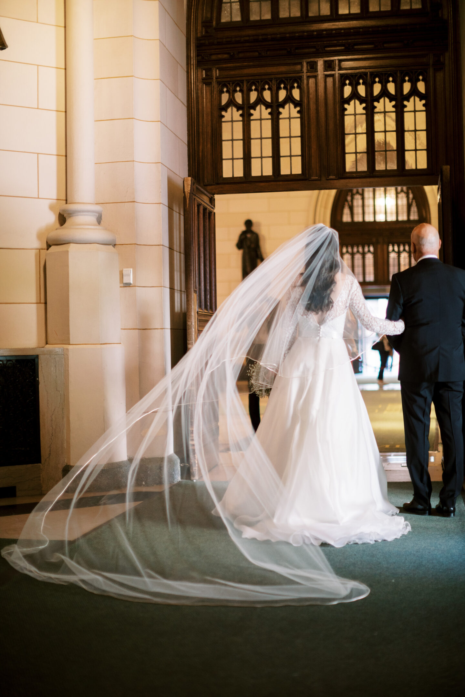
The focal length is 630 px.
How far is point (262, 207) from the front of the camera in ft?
41.2

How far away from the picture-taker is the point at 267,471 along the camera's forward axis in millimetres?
3404

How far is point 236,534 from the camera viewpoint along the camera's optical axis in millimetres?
3176

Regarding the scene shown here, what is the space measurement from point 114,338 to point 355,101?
3.30 meters

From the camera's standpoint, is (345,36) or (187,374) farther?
(345,36)

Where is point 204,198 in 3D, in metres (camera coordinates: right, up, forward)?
(-0.25, 1.38, 5.79)

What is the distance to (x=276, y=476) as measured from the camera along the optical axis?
342 centimetres

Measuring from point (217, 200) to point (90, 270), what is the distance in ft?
26.9

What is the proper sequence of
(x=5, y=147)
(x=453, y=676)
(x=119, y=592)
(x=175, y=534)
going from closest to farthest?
(x=453, y=676) → (x=119, y=592) → (x=175, y=534) → (x=5, y=147)

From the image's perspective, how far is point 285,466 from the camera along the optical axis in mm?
3643

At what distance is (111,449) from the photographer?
11.5 ft

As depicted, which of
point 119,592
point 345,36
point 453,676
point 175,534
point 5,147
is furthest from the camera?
point 345,36

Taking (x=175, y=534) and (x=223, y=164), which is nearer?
(x=175, y=534)

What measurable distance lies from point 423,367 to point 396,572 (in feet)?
4.69

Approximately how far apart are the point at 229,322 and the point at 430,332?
1302 millimetres

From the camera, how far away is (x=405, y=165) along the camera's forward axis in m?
5.95

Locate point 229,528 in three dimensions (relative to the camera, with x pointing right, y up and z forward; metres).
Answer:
(-0.02, -0.90, 3.14)

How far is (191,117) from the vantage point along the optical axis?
20.1 ft

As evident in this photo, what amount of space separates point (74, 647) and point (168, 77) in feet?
15.6

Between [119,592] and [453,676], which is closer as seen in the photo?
[453,676]

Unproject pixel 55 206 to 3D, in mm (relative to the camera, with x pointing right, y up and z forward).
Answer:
(-1444, 1162, 5133)

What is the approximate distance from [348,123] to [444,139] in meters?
1.10

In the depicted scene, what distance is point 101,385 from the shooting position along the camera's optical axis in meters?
4.88
